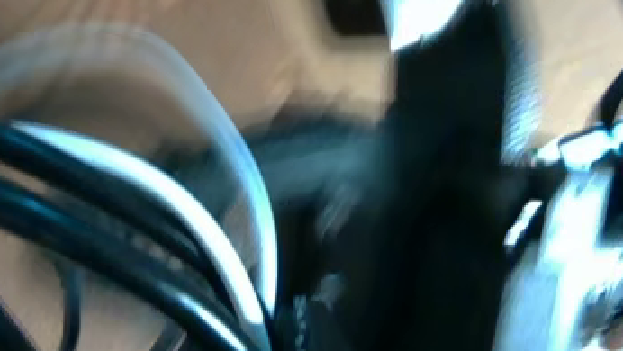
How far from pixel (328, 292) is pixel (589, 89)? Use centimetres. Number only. 79.7
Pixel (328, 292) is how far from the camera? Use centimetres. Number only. 13.3
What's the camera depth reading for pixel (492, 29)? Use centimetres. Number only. 13.8
